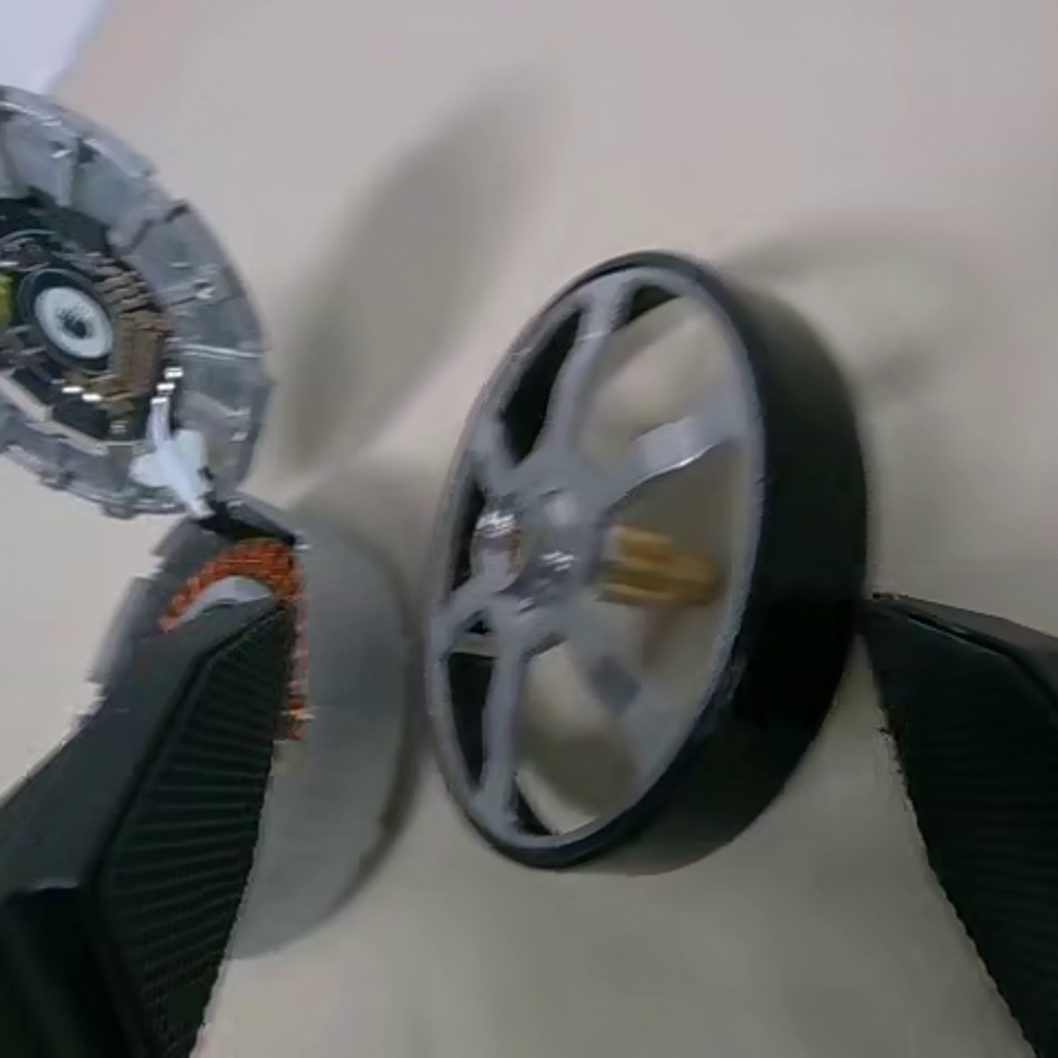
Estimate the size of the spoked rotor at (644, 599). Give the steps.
Real size ≈ 7.0 cm
Endpoints: (617, 861), (681, 258)
Apparent size = √((681 − 617)² + (861 − 258)²) = 606 px
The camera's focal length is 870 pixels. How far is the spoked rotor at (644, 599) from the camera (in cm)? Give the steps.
Depth = focal length × real size / apparent size = 870 × 7.0 / 606 = 10.0 cm
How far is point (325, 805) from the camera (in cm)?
14.8
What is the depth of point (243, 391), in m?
0.173
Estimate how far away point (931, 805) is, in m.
0.082
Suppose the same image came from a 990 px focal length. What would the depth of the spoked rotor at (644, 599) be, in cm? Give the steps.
Depth = focal length × real size / apparent size = 990 × 7.0 / 606 = 11.4 cm
